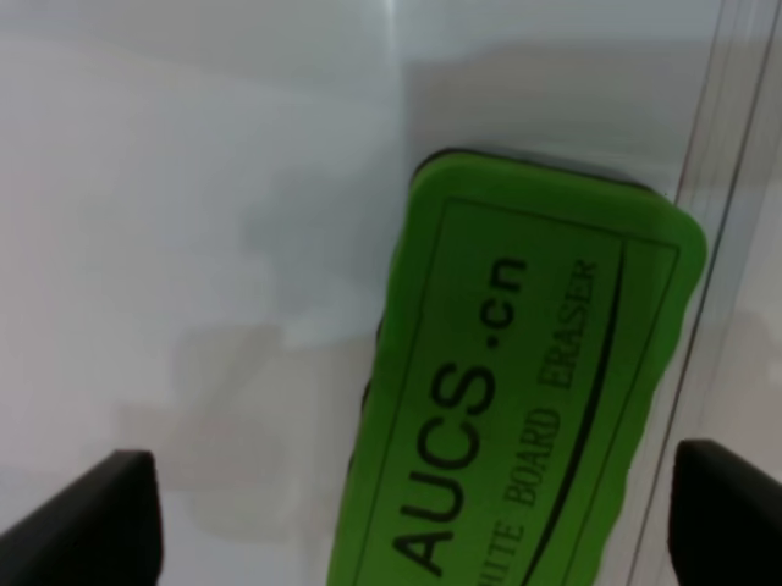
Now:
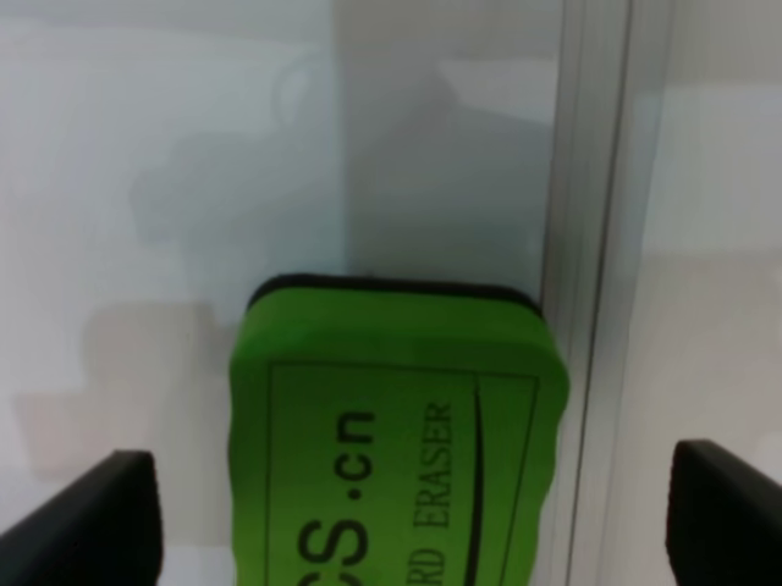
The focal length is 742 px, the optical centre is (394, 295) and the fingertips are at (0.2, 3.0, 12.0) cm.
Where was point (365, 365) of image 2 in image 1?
[528, 214]
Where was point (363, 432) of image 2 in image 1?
[513, 280]
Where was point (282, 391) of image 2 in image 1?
[451, 228]
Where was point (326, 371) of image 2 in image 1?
[493, 215]
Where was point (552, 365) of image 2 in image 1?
[695, 236]
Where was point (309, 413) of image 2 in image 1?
[470, 253]
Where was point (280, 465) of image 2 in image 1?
[433, 302]
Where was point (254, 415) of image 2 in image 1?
[421, 248]
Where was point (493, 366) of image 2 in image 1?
[641, 232]
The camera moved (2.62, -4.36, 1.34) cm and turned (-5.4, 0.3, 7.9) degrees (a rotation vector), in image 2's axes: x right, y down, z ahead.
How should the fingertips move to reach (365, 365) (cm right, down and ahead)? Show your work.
In image 1: (528, 214)
Lens distortion: small
Without the rotation = (528, 214) rotated by (5.4, -0.3, -7.9) degrees = (509, 125)
Parallax in y = 125 - 365 = -240 px
Pixels from centre = 125 - 295 = -170 px
Depth = (focal length * move down - pixels from centre * move ahead) / parallax = (742 * (-4.36) - (-170) * 1.34) / (-240) = (-3235.12 - (-227.8)) / (-240) = -3007.32 / (-240) = 12.5 cm
Right of the camera = (x - centre x) * depth / focal length = (365 - 394) * 12.5 / 742 = -0.5 cm
Down from the camera = (y - centre y) * depth / focal length = (365 - 295) * 12.5 / 742 = 1.2 cm
From the fingertips = (right, down, depth) - fingertips = (-0.5, 1.2, 12.5) - (0.2, 3.0, 12.0) = (-0.7, -1.8, 0.5) cm
Between the fingers? maybe
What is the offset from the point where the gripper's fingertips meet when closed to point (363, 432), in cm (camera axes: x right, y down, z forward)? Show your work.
In image 1: (513, 280)
Lens distortion: small
Without the rotation = (513, 280) rotated by (5.4, -0.3, -7.9) degrees = (502, 194)
Parallax in y = 194 - 432 = -238 px
Pixels from centre = 194 - 295 = -101 px
Depth = (focal length * move down - pixels from centre * move ahead) / parallax = (742 * (-4.36) - (-101) * 1.34) / (-238) = (-3235.12 - (-135.34)) / (-238) = -3099.78 / (-238) = 13.0 cm
Right of the camera = (x - centre x) * depth / focal length = (363 - 394) * 13.0 / 742 = -0.5 cm
Down from the camera = (y - centre y) * depth / focal length = (432 - 295) * 13.0 / 742 = 2.4 cm
From the fingertips = (right, down, depth) - fingertips = (-0.5, 2.4, 13.0) - (0.2, 3.0, 12.0) = (-0.7, -0.6, 1.0) cm
Between the fingers? maybe
